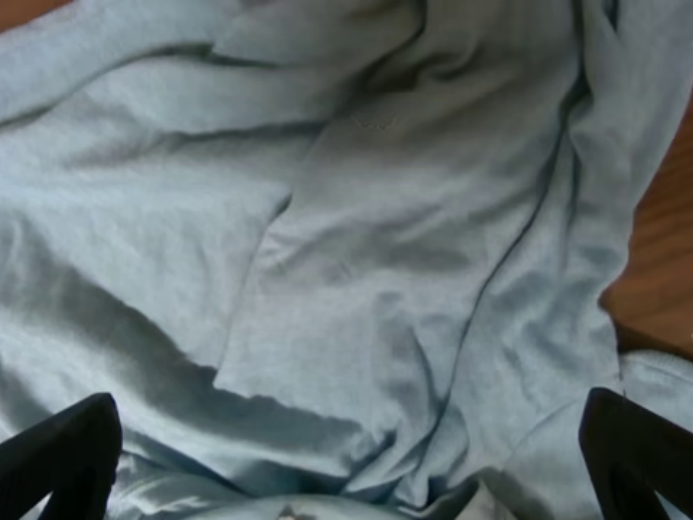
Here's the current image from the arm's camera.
How far am I from the thin fabric located at 262,208, measured at the fingertips? Roughly is fine. Say it as you would aloud.
thirteen centimetres

